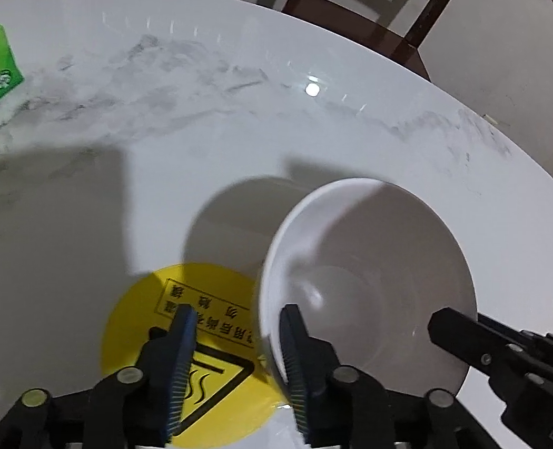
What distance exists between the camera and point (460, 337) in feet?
0.410

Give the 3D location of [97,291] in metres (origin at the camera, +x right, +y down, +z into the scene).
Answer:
(-0.090, 0.034, 0.143)

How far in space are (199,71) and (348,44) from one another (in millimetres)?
177

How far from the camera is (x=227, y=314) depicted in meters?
0.161

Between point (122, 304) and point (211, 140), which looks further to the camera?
point (211, 140)

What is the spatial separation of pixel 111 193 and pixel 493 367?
209 millimetres

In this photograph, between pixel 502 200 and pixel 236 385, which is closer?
pixel 236 385

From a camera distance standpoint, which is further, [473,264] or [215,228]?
[473,264]

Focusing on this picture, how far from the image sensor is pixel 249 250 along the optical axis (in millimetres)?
179

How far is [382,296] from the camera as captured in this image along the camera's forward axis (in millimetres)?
177

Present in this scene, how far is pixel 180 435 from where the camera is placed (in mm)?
129

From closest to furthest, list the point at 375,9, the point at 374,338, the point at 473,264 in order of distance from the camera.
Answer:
the point at 374,338, the point at 473,264, the point at 375,9

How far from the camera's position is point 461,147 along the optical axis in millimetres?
300

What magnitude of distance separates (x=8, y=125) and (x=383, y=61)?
35.4cm

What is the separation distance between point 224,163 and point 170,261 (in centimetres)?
7.0

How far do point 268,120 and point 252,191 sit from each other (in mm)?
60

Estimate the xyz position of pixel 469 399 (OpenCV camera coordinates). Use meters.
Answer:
(0.154, 0.132, 0.191)

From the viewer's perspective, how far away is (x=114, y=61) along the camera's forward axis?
0.657ft

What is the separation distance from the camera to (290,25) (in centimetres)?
28.4

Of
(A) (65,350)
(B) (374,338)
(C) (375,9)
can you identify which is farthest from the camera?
(C) (375,9)

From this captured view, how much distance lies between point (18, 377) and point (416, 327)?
0.213 metres

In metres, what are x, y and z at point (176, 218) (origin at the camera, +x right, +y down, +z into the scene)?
(-0.055, -0.003, 0.172)

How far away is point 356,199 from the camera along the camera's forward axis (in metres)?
0.147
